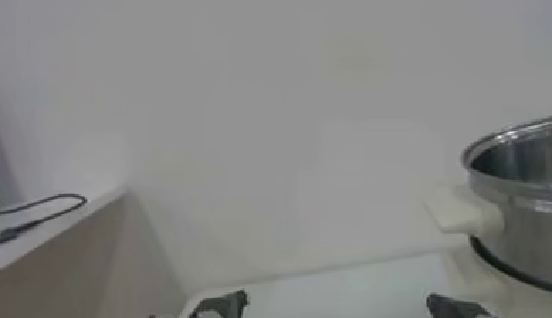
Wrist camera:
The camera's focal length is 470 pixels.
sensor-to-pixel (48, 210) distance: 0.664 m
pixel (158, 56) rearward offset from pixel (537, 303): 0.433 m
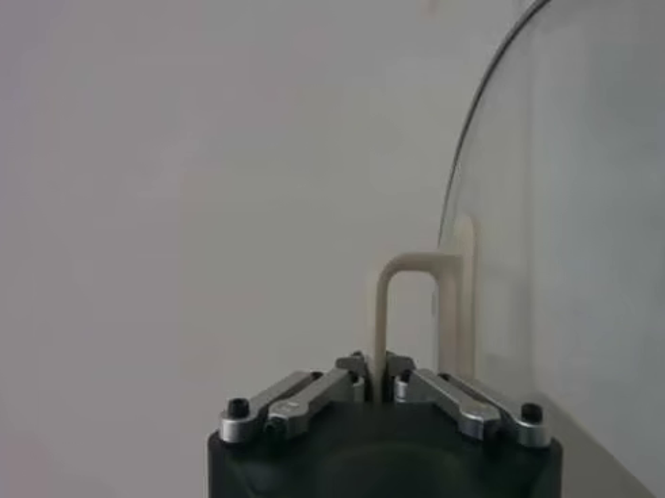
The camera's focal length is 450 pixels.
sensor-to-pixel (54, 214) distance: 0.666 m
